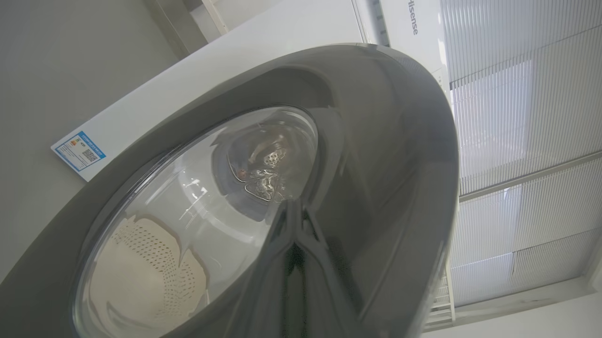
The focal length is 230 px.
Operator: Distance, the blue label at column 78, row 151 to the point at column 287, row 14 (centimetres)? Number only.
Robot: 49.2
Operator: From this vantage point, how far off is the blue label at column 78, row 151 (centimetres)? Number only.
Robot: 44.8
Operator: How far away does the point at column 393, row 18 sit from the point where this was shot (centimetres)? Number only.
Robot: 33.6
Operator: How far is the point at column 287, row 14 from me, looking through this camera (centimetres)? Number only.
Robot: 31.5
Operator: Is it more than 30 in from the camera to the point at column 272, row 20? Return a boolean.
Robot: false
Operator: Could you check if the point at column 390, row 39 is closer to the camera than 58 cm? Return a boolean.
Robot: true
